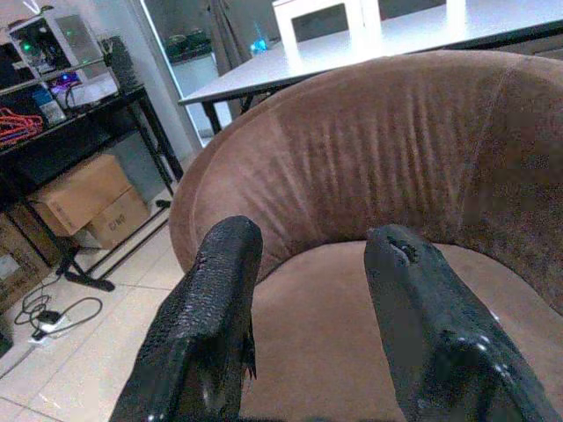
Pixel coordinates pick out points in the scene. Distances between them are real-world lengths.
Question: Please estimate how far point <446, 20> lies from point <334, 95>. Roughly is fine. Tell me briefly.
Answer: 51 cm or so.

Question: What's the z-distance of point <446, 20> from the camera? Roughly is fine. Tell me briefly.
Answer: Roughly 101 cm from the viewpoint.

Question: What's the depth to point <172, 318>? Roughly is fine. Tell me briefly.
Answer: Estimated at 6 cm.

